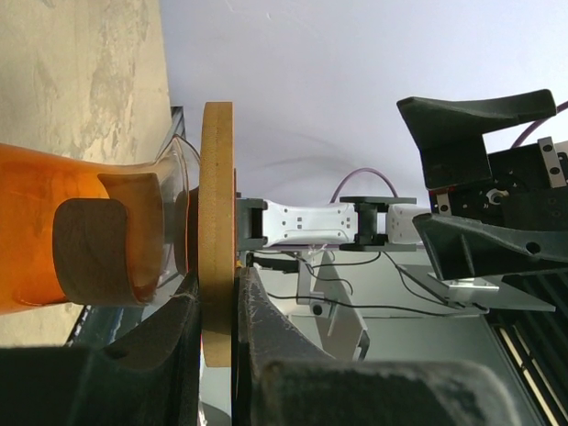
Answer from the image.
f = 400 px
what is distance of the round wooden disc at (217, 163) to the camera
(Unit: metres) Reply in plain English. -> Relative to the camera, the round wooden disc at (217, 163) sits at a depth of 0.135m.
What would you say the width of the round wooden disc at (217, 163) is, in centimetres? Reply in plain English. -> The round wooden disc at (217, 163) measures 1.2cm across.
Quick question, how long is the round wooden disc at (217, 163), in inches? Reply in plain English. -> At its longest, the round wooden disc at (217, 163) measures roughly 3.7in.
